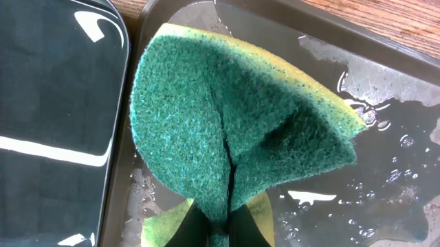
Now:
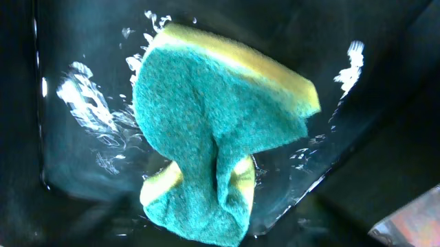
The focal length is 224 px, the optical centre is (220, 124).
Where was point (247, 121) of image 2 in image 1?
moved
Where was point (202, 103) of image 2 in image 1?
moved
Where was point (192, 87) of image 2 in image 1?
moved
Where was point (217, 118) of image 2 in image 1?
moved
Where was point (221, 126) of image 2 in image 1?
moved
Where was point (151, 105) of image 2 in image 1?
moved
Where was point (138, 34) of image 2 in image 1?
out of view
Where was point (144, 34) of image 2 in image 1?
out of view
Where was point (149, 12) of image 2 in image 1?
out of view
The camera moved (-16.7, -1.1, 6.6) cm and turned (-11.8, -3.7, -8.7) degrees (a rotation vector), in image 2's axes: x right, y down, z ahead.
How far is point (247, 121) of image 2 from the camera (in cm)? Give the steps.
Match in image 1: it moved, so can't triangulate
Estimated depth ≈ 8.0 cm
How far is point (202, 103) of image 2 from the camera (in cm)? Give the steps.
Match in image 1: it moved, so can't triangulate
Estimated depth ≈ 7.9 cm
